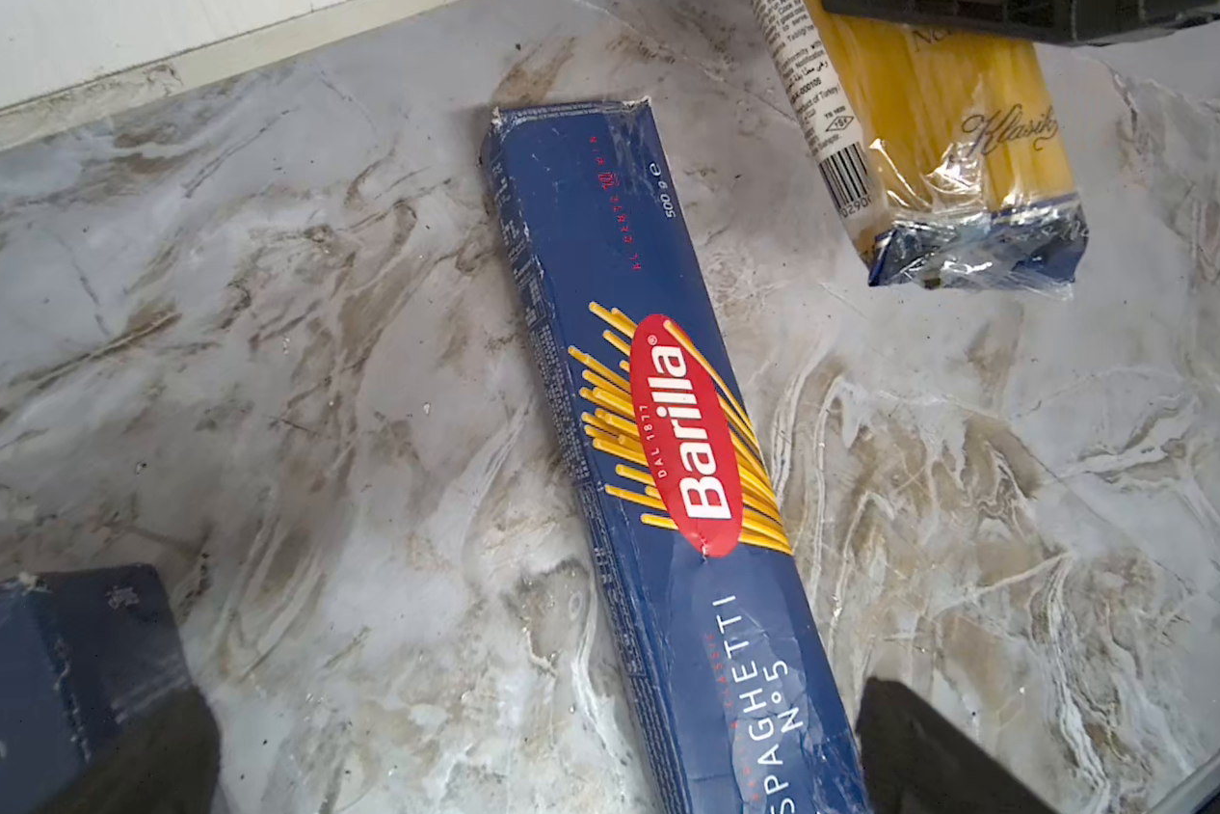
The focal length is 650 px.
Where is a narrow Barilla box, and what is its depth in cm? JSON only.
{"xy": [670, 473], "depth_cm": 22.8}
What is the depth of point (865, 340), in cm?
30.1
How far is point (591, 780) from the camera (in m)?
0.235
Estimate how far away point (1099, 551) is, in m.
0.301
